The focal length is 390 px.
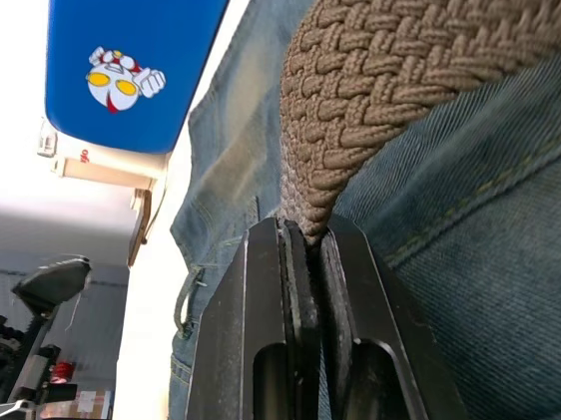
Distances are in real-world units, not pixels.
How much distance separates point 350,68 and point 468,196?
5.2cm

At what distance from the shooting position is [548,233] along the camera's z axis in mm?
82

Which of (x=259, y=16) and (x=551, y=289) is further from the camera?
(x=259, y=16)

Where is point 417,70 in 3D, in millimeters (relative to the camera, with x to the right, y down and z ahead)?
(22, -23, 63)

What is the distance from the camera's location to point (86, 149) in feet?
2.264

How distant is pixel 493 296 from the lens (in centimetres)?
8.7

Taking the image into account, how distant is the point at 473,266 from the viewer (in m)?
0.093

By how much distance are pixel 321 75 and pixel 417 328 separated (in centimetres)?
4.6

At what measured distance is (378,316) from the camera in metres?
0.060

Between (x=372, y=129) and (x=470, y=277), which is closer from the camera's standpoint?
(x=372, y=129)

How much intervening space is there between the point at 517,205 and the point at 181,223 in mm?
345

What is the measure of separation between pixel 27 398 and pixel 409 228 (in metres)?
0.249

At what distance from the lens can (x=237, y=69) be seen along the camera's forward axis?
42.3 centimetres

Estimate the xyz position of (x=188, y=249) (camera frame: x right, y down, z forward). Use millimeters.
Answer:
(-91, 39, 383)

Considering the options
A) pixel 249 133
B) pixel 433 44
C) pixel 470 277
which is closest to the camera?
pixel 433 44

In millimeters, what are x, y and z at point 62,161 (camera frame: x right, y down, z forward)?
(-411, -92, 729)

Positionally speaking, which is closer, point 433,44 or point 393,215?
point 433,44

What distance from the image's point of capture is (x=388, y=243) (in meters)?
0.119

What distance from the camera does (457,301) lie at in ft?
0.310

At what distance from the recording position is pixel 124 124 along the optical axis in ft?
2.003

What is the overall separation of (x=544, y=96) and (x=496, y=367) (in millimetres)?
62

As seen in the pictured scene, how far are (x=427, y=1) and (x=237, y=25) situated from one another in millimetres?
437

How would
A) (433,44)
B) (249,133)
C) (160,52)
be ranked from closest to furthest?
(433,44), (249,133), (160,52)
